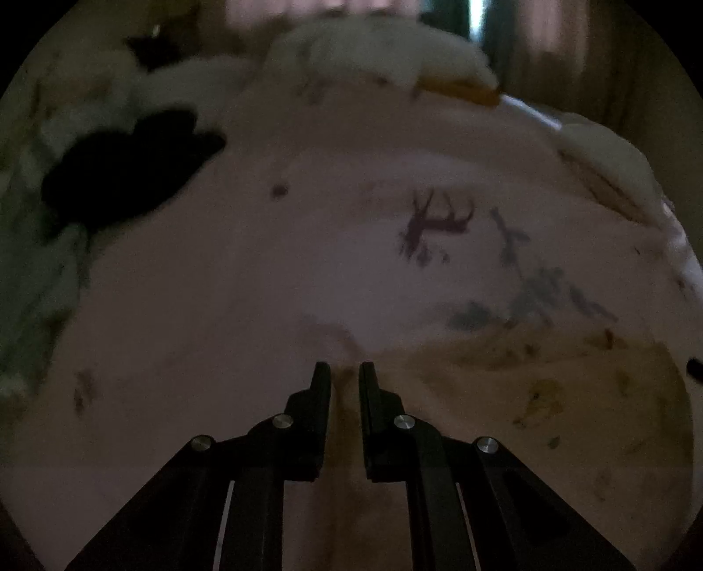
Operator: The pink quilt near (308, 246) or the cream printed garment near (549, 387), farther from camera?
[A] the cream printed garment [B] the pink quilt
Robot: B
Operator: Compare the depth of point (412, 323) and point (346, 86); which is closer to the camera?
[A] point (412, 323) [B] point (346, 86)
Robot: A
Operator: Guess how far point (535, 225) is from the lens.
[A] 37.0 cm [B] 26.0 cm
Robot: B
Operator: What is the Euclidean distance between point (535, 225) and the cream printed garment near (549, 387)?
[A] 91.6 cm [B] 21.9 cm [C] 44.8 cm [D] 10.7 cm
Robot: B
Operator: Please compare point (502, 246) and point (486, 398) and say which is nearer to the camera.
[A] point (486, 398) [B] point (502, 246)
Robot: A
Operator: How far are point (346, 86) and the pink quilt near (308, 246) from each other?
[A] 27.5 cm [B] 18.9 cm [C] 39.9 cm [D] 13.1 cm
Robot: C
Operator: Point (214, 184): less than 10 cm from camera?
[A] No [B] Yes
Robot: A
